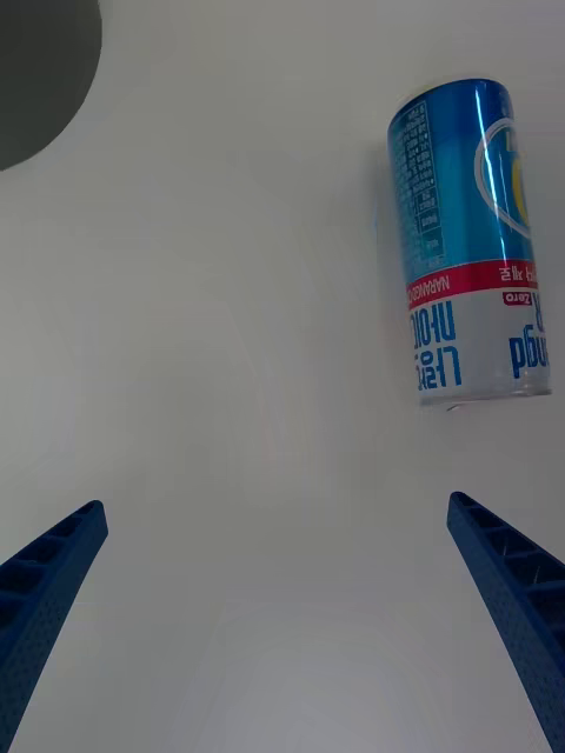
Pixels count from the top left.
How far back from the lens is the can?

Its depth is about 17.9 centimeters.

